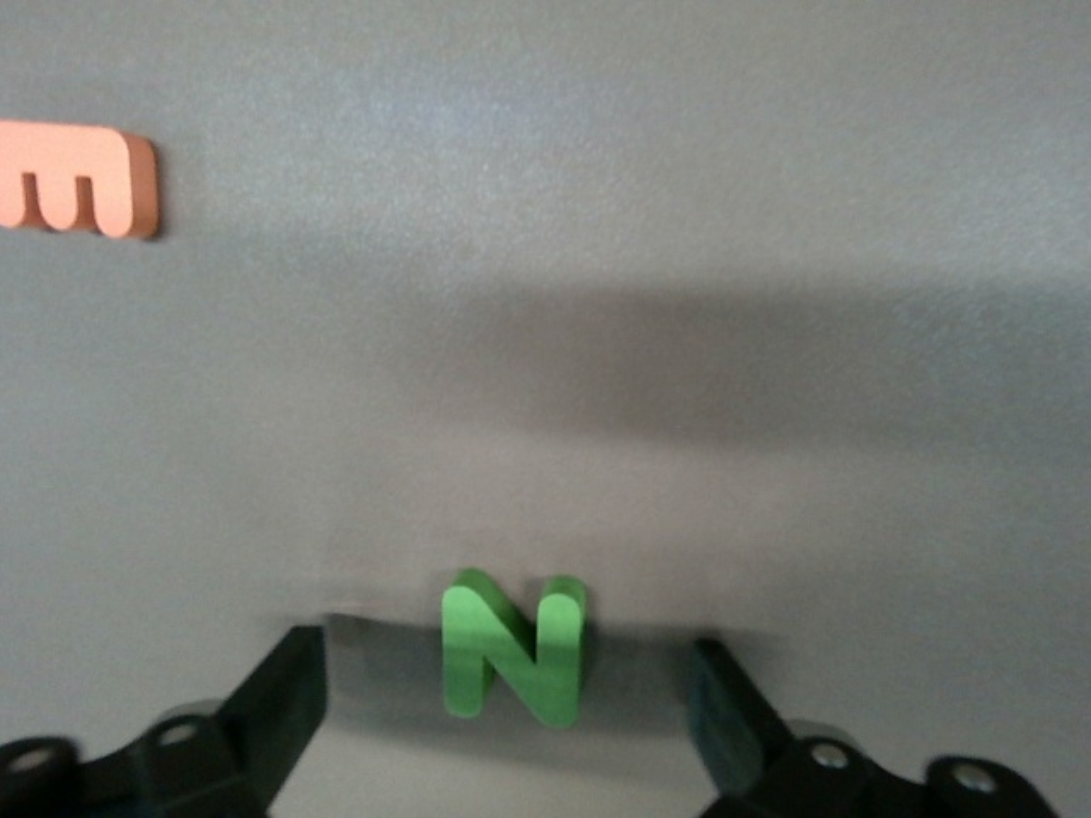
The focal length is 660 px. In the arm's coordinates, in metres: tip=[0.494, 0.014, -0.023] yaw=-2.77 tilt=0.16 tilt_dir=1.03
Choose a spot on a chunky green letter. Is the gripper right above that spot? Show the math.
Chunky green letter: at (513, 648)
Where the gripper would land: (509, 666)
Gap right in the picture ≈ 0.006 m
Gap up in the picture ≈ 0.017 m
Picture right, in the arm's axes = (cos(yaw), sin(yaw)) = (cos(-2.77), sin(-2.77)) = (-0.932, -0.363)
Picture up, in the arm's axes = (-sin(yaw), cos(yaw)) = (0.363, -0.932)
Move = gap right * picture right + gap up * picture up = 0.006 * (-0.932, -0.363) + 0.017 * (0.363, -0.932) = (0.001, -0.018) m
Target = tip + move = (0.494, 0.014) + (0.001, -0.018) = (0.495, -0.004) m
Distance to move = sqrt(0.001^2 + (-0.018)^2) = 0.018 m
Lined up (within 0.02 m)? 0.018 < 0.02, so yes
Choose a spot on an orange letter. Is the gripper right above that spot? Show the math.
Orange letter: at (77, 181)
Where the gripper would land: (509, 666)
Gap right in the picture ≈ -0.078 m
Gap up in the picture ≈ 0.115 m
Picture right, in the arm's axes = (cos(yaw), sin(yaw)) = (cos(-2.77), sin(-2.77)) = (-0.932, -0.363)
Picture up, in the arm's axes = (-sin(yaw), cos(yaw)) = (0.363, -0.932)
Move = gap right * picture right + gap up * picture up = -0.078 * (-0.932, -0.363) + 0.115 * (0.363, -0.932) = (0.114, -0.079) m
Target = tip + move = (0.494, 0.014) + (0.114, -0.079) = (0.608, -0.065) m
Distance to move = sqrt(0.114^2 + (-0.079)^2) = 0.139 m
Lined up (within 0.02 m)? 0.139 >= 0.02, so no
